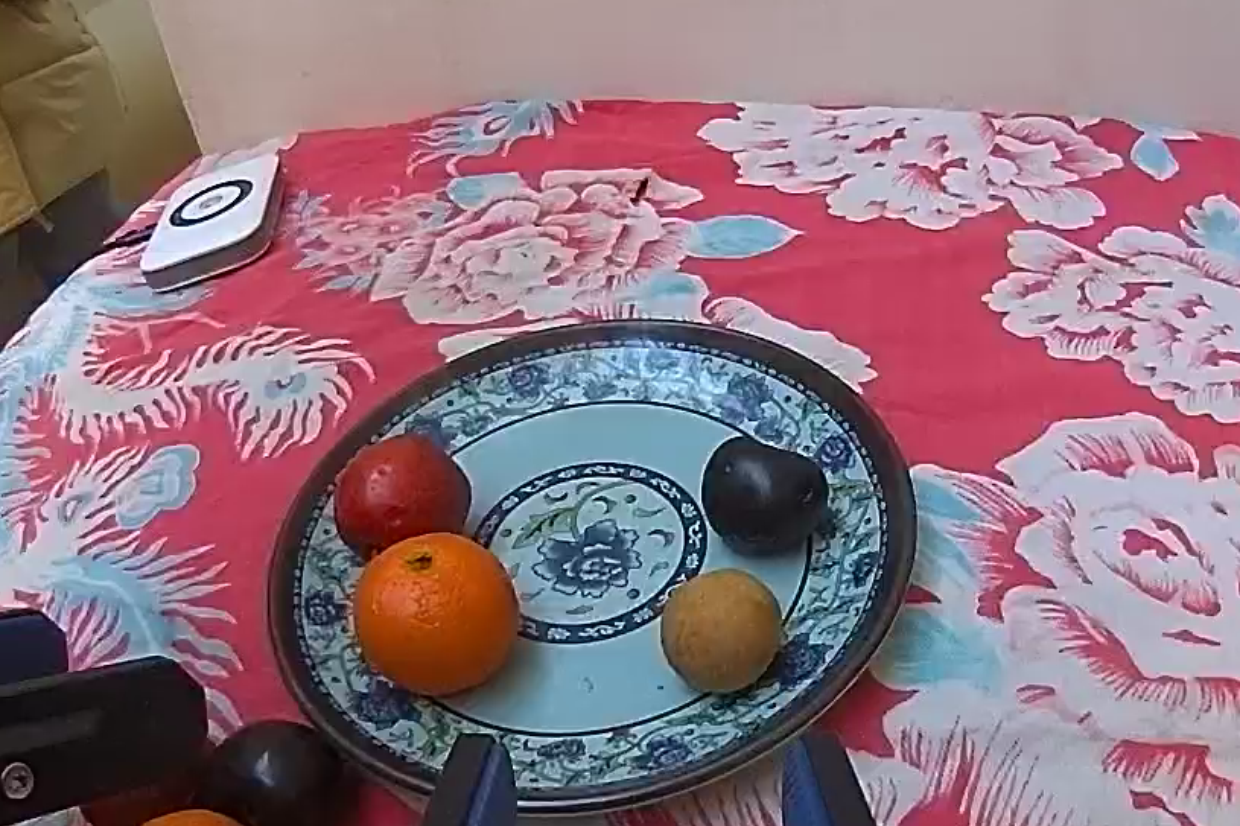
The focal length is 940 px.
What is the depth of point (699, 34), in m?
0.382
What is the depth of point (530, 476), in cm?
23.7
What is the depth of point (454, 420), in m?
0.251
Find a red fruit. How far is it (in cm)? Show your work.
Location: (402, 489)
Endpoints: (335, 507), (462, 474)
Size in pixels = sqrt((462 - 335)^2 + (507 - 474)^2) = 131 px
Physical size: about 3.0 cm
Distance from the camera = focal length * physical size / size in pixels = 940 * 3.0 / 131 = 21.5 cm
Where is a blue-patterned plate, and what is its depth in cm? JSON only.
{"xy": [578, 434], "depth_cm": 24.6}
